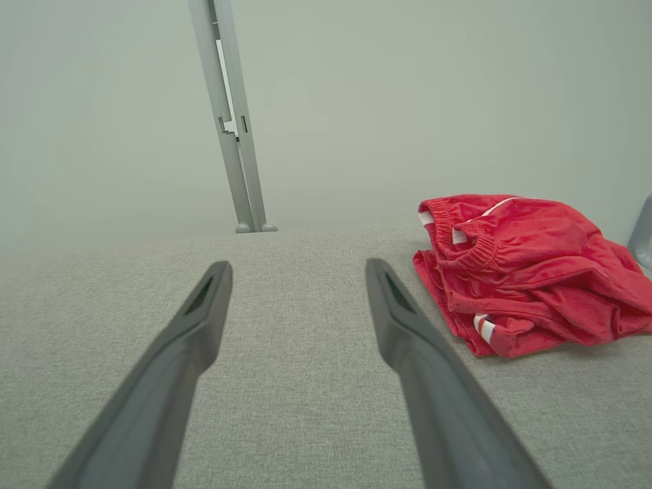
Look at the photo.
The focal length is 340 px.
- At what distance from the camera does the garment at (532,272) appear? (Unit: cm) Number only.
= 29
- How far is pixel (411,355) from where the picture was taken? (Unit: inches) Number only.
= 3
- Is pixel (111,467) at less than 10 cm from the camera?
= Yes.
